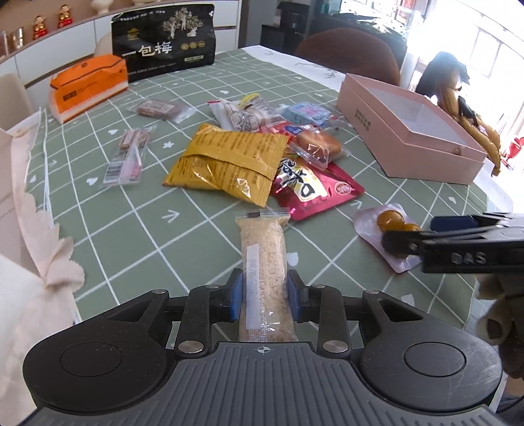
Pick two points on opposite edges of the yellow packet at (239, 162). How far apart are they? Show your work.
Physical size ≈ 8.8 cm
Edges: (185, 151), (276, 171)
Size in pixels = √((276 − 185)² + (171 − 151)²) = 93 px
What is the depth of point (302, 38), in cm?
186.3
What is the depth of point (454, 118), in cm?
133.4
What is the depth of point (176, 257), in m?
0.18
